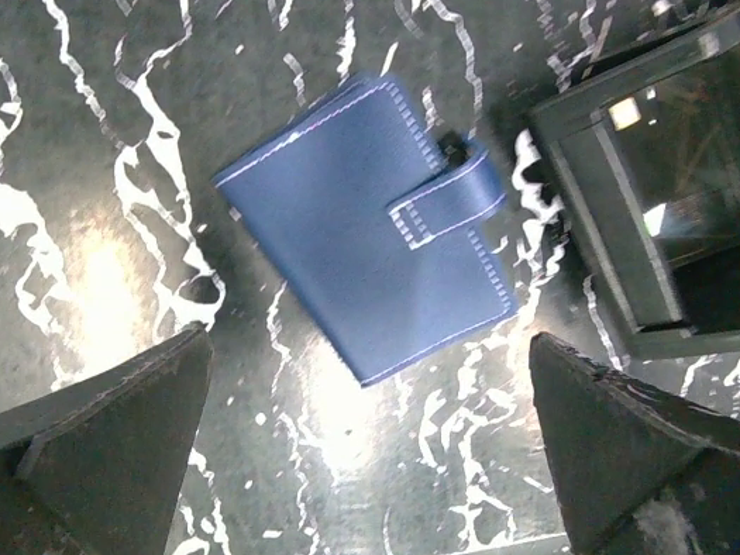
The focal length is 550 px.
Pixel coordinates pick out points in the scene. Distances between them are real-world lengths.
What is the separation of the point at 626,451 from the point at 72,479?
0.288 feet

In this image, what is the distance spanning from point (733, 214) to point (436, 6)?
17.2 cm

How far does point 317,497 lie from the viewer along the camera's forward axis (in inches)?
9.68

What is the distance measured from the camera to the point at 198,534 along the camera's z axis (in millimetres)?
236

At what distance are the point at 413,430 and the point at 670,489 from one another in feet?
0.588

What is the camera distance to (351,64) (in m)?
0.221

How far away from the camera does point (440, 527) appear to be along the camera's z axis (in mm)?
263

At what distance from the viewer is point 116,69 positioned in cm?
20.2

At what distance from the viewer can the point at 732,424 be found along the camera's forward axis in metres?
0.086

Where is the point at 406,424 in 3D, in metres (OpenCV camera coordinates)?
(0.017, 0.067, 0.250)

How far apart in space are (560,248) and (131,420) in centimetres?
20.7

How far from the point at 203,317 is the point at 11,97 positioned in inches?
4.13

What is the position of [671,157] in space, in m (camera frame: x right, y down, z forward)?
(0.141, -0.056, 0.253)

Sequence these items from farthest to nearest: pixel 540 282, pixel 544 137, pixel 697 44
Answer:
pixel 540 282
pixel 544 137
pixel 697 44

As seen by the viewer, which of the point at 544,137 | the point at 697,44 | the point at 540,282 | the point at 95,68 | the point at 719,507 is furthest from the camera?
the point at 540,282

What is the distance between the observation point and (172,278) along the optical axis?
0.713ft

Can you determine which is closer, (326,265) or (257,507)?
(326,265)

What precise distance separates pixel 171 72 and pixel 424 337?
141mm

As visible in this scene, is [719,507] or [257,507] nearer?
[719,507]

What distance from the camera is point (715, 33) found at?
6.63 inches

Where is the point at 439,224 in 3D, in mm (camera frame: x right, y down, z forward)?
(25, -20, 203)

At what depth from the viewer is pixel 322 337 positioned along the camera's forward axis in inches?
9.26

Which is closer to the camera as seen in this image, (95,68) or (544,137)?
(95,68)
